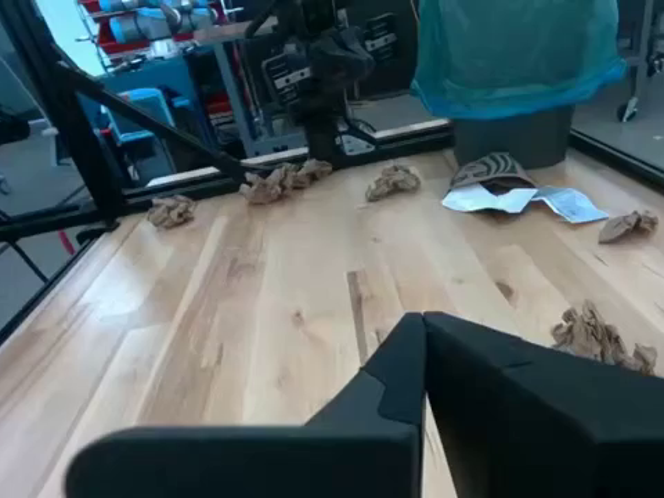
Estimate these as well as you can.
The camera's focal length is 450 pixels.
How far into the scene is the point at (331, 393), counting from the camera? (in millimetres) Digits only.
329
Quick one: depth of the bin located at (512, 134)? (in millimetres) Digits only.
566
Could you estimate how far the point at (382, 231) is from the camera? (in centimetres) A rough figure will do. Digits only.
53
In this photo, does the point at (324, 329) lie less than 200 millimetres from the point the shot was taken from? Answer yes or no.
no
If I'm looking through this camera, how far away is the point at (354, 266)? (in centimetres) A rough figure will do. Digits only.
48
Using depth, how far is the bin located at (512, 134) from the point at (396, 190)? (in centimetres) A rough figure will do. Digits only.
17
